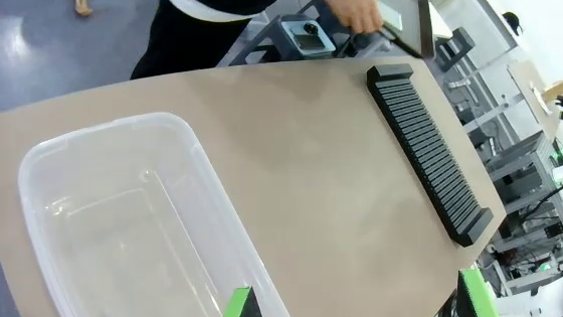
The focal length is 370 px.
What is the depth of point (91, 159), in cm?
37.5
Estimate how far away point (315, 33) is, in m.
0.993
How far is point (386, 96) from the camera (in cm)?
85.4
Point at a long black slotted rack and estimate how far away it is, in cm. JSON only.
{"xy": [428, 148], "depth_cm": 87.8}
